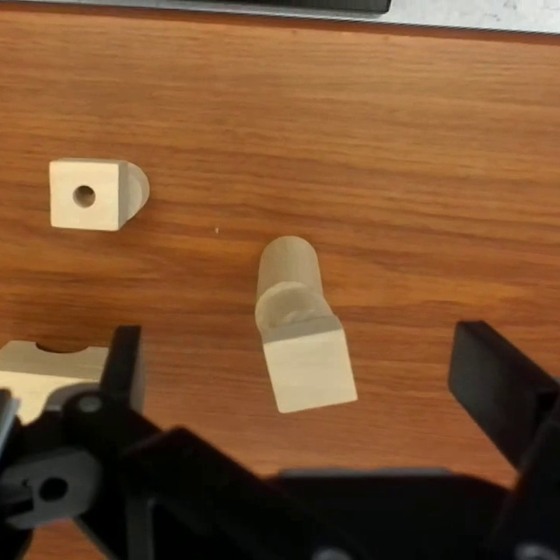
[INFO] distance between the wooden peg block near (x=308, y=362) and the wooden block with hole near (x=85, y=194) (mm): 127
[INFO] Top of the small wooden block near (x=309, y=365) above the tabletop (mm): 110
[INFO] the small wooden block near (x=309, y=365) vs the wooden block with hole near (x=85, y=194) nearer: small wooden block
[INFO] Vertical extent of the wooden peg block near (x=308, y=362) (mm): 110
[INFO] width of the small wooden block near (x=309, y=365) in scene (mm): 30
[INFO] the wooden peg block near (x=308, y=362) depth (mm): 212
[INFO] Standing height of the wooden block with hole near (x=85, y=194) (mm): 60
